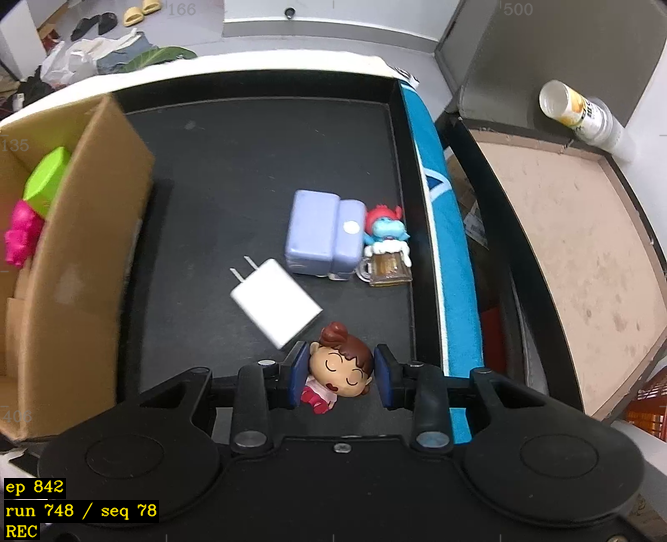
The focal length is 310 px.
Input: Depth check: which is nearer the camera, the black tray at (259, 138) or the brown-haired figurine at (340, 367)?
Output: the brown-haired figurine
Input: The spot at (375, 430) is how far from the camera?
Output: 19.4 cm
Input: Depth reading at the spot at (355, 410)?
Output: 19.6 cm
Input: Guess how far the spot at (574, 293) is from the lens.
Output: 27.7 cm
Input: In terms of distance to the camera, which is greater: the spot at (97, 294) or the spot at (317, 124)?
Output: the spot at (317, 124)
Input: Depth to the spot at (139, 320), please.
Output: 18.9 cm
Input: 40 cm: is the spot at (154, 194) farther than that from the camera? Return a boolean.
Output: false
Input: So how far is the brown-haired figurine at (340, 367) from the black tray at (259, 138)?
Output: 20.7 cm
